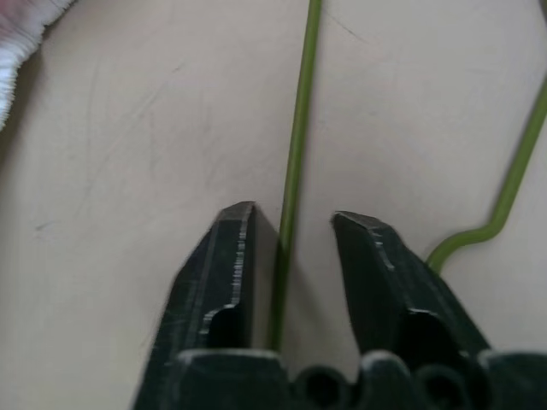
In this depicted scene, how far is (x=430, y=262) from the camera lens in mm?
103

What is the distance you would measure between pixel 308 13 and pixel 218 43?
0.03 m

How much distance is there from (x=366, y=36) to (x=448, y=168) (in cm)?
5.1

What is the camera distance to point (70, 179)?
0.11 m

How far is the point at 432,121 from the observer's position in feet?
0.36

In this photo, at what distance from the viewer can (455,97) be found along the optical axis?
11.1 cm

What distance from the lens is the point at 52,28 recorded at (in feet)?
0.36

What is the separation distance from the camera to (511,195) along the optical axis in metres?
0.11

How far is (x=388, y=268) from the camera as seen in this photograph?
6.6 cm

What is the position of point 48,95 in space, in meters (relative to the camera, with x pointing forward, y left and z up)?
(0.110, 0.073, 0.035)

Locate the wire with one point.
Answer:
(296,153)

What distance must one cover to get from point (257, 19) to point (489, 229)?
10.0cm

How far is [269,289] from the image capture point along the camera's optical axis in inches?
3.96

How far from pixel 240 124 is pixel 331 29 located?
43mm

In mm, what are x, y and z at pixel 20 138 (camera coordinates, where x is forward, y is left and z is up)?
(109, 82, 20)
